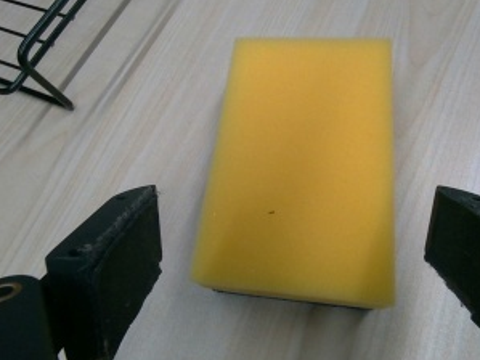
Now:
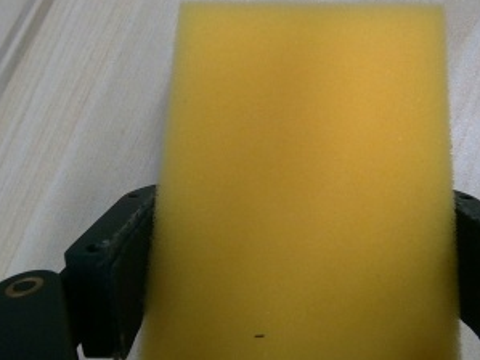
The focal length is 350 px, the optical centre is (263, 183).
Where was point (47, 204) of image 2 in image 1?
[137, 166]
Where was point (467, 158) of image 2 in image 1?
[424, 141]
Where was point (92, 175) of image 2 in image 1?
[168, 149]
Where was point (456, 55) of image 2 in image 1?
[416, 77]
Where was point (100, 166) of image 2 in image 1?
[173, 143]
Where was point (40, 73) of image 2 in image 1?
[139, 88]
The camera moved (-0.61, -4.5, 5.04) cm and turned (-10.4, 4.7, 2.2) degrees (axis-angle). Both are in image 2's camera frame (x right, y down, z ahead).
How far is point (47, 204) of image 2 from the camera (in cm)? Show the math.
Same point in image 1: (137, 166)
Lens distortion: small
Without the rotation = (137, 166) rotated by (10.4, -4.7, -2.2) degrees = (98, 105)
Shift in y = 105 - 204 = -99 px
Pixels from centre = 105 - 183 = -78 px
Depth = (focal length * move down - pixels from centre * move ahead) / shift = (350 * (-4.5) - (-78) * 5.04) / (-99) = (-1575 - (-393.12)) / (-99) = -1181.88 / (-99) = 11.9 cm
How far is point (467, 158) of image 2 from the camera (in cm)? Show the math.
Same point in image 1: (424, 141)
Lens distortion: small
Without the rotation = (424, 141) rotated by (10.4, -4.7, -2.2) degrees = (393, 71)
Shift in y = 71 - 158 = -87 px
Pixels from centre = 71 - 183 = -112 px
Depth = (focal length * move down - pixels from centre * move ahead) / shift = (350 * (-4.5) - (-112) * 5.04) / (-87) = (-1575 - (-564.48)) / (-87) = -1010.52 / (-87) = 11.6 cm
